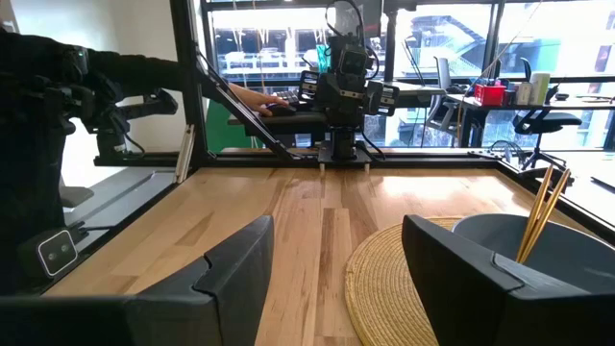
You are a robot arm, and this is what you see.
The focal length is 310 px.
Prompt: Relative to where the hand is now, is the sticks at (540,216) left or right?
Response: right

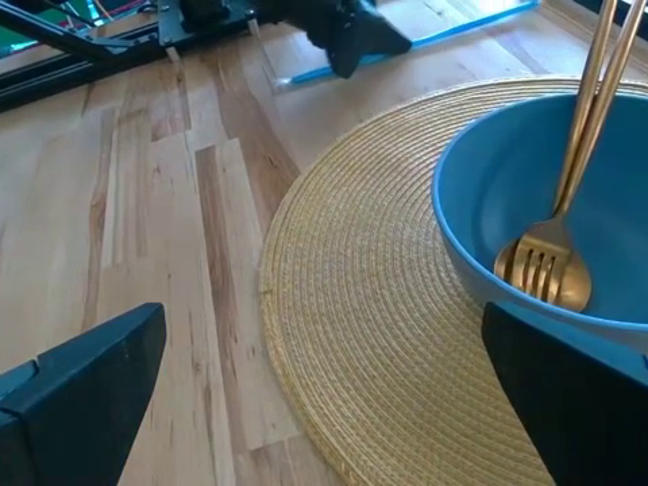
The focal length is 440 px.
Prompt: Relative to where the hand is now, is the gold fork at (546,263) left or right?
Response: right

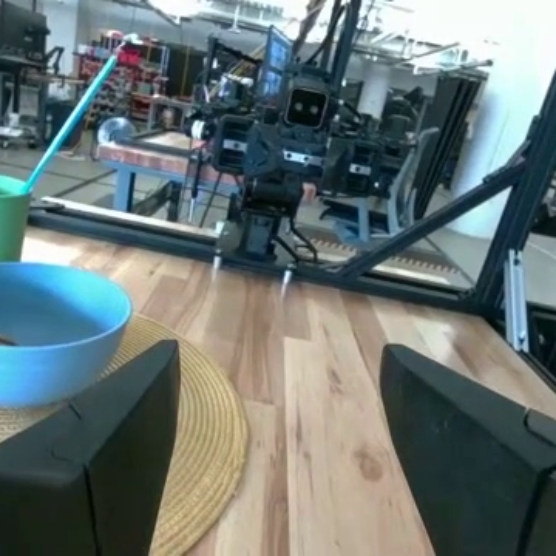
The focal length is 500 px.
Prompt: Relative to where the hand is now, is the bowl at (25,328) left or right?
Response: left

